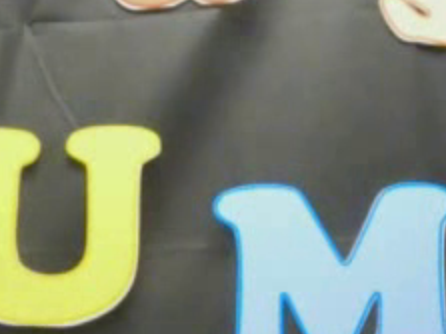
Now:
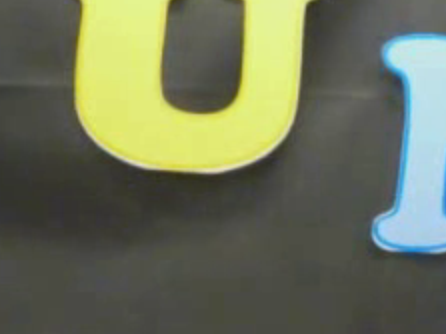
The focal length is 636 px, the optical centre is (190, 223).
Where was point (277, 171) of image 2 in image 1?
[126, 318]
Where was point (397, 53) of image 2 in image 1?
[227, 205]
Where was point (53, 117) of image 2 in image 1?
out of view
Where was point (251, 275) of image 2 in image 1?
out of view
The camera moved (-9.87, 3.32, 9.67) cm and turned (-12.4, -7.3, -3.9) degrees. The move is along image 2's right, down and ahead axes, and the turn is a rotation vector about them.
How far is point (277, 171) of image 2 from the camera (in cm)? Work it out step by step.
Same point in image 1: (126, 318)
Lens distortion: too large to triangulate
Estimated depth ~ 86.3 cm
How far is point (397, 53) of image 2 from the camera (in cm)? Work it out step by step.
Same point in image 1: (227, 205)
Lens distortion: too large to triangulate
Estimated depth ~ 81.4 cm
